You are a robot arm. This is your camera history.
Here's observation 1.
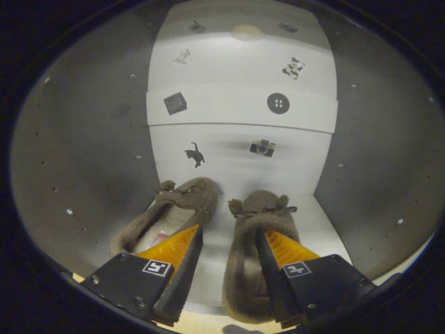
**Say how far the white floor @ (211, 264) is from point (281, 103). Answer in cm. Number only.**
28.8

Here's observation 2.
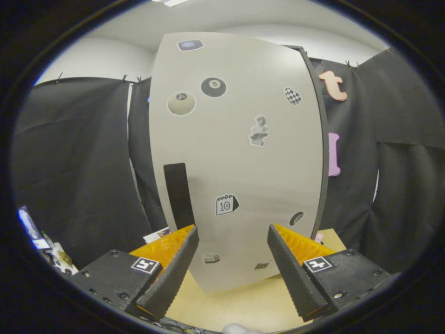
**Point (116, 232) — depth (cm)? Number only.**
85.3

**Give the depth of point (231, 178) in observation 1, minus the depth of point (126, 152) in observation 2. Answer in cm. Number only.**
-75.0

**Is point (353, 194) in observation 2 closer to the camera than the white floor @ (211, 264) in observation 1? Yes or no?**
No

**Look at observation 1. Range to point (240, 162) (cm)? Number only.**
26.8

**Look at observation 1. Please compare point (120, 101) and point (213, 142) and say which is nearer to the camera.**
point (120, 101)

